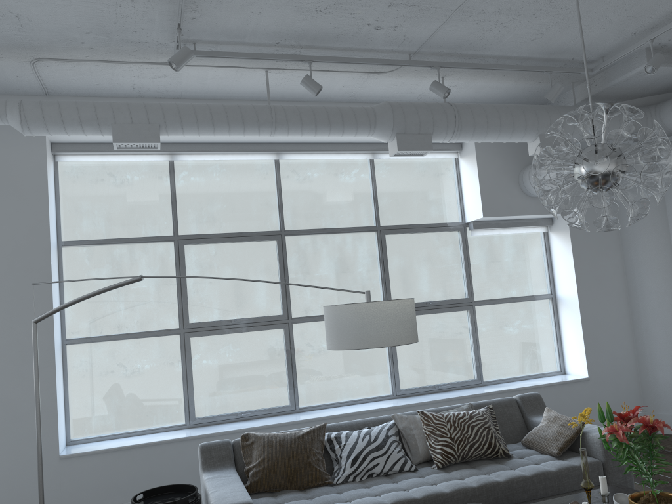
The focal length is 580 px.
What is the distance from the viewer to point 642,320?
562 cm

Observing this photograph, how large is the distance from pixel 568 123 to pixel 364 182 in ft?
74.5

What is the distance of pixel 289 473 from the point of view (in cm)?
347

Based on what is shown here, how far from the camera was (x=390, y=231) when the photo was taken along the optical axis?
5.41 m

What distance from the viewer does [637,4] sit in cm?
376

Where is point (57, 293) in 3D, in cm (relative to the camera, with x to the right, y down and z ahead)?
(-212, 31, 443)

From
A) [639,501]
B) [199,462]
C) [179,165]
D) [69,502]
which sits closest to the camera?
[639,501]

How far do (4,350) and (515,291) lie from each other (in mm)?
24318

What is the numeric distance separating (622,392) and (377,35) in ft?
13.5

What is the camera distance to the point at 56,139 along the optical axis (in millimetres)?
4477

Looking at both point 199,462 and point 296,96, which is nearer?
point 199,462

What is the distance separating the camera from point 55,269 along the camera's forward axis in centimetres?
441

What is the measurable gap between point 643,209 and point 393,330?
1.13 meters

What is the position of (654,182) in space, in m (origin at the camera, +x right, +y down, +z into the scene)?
(1.25, -0.27, 2.28)

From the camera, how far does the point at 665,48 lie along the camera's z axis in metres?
4.52

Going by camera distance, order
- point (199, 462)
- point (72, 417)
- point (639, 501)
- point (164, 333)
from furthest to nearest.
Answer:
point (72, 417) → point (164, 333) → point (199, 462) → point (639, 501)

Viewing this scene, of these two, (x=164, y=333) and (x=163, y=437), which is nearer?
(x=163, y=437)

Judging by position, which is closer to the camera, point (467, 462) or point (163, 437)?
point (467, 462)

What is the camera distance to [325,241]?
902 inches

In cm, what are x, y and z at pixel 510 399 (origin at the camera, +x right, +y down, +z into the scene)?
(130, 110, 432)

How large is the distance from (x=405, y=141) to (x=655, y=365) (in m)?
3.35

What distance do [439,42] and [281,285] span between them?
2.34 meters

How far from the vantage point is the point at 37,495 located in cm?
405
